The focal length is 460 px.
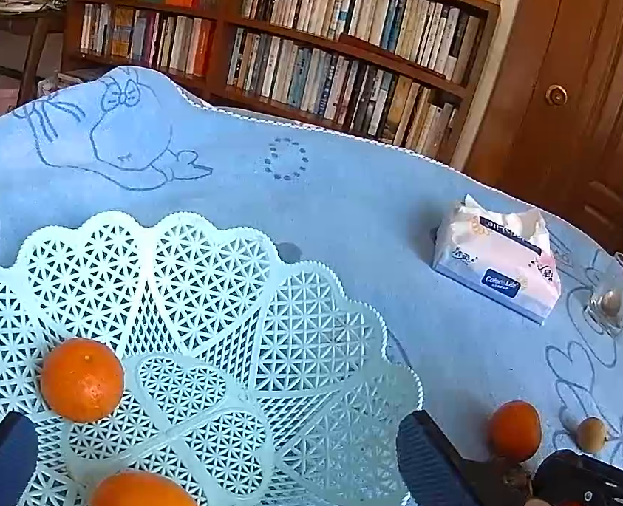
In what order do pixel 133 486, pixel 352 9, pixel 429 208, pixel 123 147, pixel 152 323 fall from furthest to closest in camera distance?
pixel 352 9 > pixel 429 208 > pixel 123 147 > pixel 152 323 > pixel 133 486

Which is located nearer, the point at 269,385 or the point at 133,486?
the point at 133,486

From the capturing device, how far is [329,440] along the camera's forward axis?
212 millimetres

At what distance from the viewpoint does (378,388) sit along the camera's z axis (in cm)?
21.9

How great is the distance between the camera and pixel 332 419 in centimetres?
22.0

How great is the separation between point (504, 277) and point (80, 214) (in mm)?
352

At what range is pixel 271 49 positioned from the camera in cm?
140.2

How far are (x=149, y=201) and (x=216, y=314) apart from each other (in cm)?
14.6

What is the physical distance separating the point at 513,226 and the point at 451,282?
0.09 m

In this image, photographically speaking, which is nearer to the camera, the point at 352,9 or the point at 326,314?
the point at 326,314

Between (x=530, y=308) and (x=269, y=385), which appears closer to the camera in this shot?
(x=269, y=385)

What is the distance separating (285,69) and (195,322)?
132.3cm

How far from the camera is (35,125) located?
0.28m

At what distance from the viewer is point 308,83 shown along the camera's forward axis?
1401 mm

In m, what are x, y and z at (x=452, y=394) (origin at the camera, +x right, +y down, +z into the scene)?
(0.100, 0.092, 0.290)

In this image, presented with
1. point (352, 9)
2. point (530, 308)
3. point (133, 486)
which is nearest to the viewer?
point (133, 486)

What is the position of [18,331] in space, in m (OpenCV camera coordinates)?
(-0.136, 0.036, 0.179)

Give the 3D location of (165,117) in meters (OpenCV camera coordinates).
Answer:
(-0.140, -0.139, 0.425)

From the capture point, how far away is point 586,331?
0.43 meters

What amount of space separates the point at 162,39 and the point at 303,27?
574mm

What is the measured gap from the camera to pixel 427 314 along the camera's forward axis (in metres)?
0.35

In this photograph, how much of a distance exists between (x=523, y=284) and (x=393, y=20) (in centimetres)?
109.1

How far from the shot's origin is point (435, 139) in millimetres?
1299
